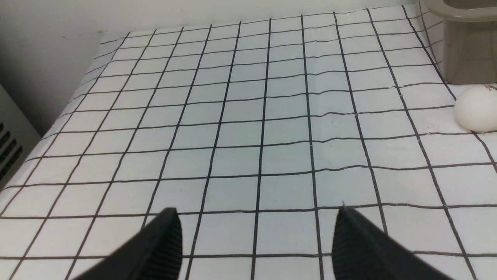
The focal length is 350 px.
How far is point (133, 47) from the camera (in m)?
0.534
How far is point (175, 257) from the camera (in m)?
0.108
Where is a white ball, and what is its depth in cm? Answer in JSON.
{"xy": [475, 107], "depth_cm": 29.5}
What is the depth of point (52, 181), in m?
0.343
